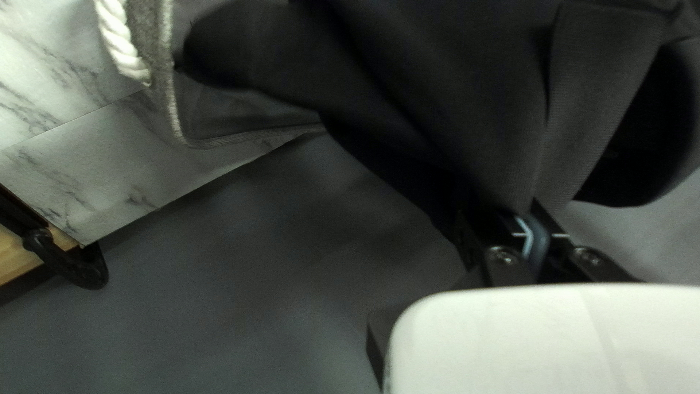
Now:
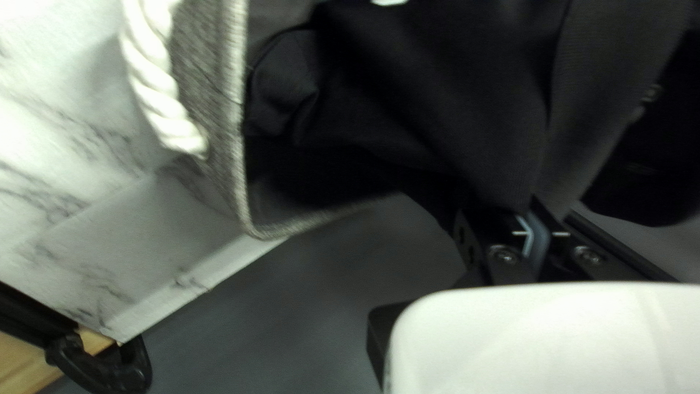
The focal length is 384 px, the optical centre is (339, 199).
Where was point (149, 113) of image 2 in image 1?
[110, 49]
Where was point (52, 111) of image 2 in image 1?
[38, 47]
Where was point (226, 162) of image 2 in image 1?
[163, 87]
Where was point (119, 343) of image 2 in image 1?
[81, 245]
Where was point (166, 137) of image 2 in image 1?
[121, 66]
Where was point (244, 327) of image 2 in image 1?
[187, 243]
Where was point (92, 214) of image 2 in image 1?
[64, 130]
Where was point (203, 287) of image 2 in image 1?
[153, 206]
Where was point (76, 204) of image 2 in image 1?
[52, 120]
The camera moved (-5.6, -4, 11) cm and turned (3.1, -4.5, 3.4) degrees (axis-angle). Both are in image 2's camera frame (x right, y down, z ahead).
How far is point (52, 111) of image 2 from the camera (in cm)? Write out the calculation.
In image 1: (38, 47)
Lens distortion: small
With the camera's turn undone = (38, 47) rotated by (-3.1, 4.5, -3.4) degrees = (82, 94)
Shift in x = 82 - 52 = 30 px
Pixels from centre = 82 - 339 = -257 px
Depth = (focal length · move right - pixels from centre · move ahead) / shift = (384 · (-5.6) - (-257) · 11) / 30 = (-2150.4 - (-2827)) / 30 = 676.6 / 30 = 22.6 cm
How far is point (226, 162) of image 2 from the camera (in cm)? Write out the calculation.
In image 1: (163, 87)
Lens distortion: small
With the camera's turn undone = (163, 87) rotated by (-3.1, 4.5, -3.4) degrees = (195, 122)
Shift in y = 122 - 162 = -40 px
Pixels from centre = 122 - 199 = -77 px
Depth = (focal length · move down - pixels from centre · move ahead) / shift = (384 · (-4) - (-77) · 11) / (-40) = (-1536 - (-847)) / (-40) = -689 / (-40) = 17.2 cm
